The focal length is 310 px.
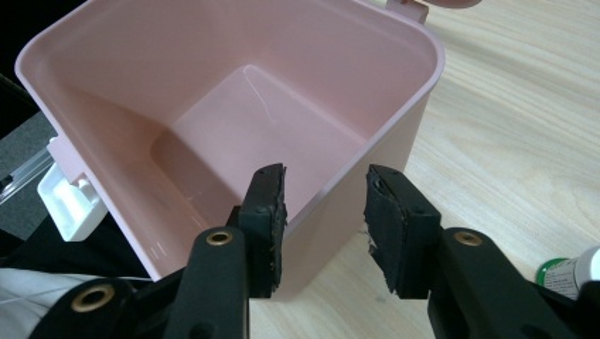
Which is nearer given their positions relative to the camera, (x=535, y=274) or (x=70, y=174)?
(x=70, y=174)

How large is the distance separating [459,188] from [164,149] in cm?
26.0

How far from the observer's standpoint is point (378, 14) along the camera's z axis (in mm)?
150

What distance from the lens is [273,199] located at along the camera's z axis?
3.12 inches

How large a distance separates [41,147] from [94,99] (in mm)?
1268

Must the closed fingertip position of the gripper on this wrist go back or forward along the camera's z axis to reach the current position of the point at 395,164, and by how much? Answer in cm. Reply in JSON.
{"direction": "forward", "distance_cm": 6.6}

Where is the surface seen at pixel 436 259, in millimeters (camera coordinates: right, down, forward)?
(31, 21, 70)

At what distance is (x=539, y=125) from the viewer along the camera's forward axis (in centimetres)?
24.3

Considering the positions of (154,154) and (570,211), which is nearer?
(570,211)

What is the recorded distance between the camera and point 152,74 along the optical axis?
261 mm

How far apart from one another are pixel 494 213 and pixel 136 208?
0.235 metres

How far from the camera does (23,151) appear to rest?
1.193m

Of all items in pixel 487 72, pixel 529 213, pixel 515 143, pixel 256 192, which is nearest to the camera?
pixel 256 192

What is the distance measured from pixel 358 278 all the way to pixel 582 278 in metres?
0.122

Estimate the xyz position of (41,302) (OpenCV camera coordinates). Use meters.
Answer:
(-0.251, 0.131, 0.297)

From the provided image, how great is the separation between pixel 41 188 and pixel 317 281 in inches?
7.07

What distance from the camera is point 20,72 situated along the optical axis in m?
0.189

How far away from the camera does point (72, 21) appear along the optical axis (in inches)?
7.98

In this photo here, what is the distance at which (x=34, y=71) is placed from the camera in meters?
0.199

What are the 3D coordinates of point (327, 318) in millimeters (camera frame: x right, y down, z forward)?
(19, 104, 213)

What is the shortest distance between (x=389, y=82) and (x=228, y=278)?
6.35 inches

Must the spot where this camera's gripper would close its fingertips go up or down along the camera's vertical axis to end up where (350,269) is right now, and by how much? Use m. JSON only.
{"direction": "down", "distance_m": 0.066}

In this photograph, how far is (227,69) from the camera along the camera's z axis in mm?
314

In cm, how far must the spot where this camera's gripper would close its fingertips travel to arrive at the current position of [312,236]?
3.1

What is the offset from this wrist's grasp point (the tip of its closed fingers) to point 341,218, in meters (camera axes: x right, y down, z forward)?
(0.014, 0.020, 0.051)

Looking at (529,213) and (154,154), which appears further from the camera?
(154,154)

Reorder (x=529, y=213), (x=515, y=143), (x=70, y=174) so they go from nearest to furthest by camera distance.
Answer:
(x=70, y=174), (x=529, y=213), (x=515, y=143)
